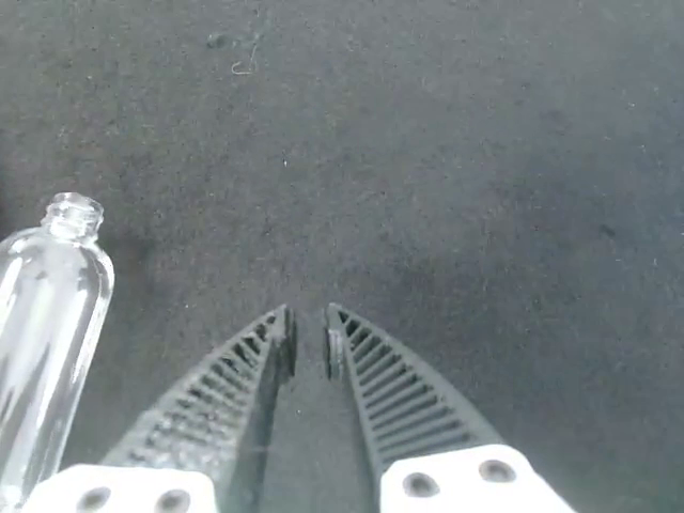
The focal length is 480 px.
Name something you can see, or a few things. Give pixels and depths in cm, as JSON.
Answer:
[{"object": "bottle", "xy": [48, 322], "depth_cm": 16.7}]

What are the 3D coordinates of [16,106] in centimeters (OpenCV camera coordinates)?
(-14.5, -6.8, 22.4)

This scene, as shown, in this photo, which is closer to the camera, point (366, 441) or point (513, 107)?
point (366, 441)

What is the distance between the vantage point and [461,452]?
0.08 m

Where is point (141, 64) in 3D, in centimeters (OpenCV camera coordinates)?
(-9.0, -8.9, 23.0)

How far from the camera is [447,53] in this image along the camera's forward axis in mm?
233

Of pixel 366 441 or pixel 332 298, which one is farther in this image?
pixel 332 298

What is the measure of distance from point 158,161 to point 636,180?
0.21 m

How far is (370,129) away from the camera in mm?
220

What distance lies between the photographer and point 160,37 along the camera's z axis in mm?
235

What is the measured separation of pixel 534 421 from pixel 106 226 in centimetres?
18.6

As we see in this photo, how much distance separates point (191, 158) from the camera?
215 mm

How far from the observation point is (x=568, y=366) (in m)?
0.19

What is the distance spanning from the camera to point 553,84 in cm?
22.8

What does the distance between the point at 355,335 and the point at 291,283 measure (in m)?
0.08

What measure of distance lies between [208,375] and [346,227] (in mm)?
112

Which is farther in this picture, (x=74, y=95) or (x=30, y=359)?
(x=74, y=95)

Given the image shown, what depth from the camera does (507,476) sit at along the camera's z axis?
79 mm
